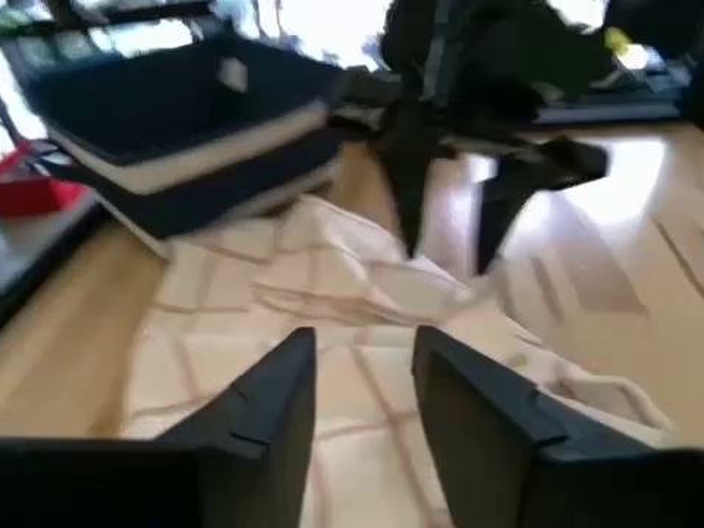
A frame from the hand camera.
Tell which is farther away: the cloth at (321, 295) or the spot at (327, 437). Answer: The cloth at (321, 295) is more distant.
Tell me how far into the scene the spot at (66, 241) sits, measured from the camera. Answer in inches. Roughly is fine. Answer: Close to 20 inches.
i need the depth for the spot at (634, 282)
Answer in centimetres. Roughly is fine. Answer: It's roughly 41 centimetres from the lens.
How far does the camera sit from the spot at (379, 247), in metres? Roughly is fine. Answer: It's about 0.45 metres away.
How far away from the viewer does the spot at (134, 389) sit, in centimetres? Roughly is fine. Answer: 34 centimetres, roughly.
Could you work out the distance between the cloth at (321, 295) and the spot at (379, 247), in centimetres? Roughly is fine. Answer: About 8 centimetres.
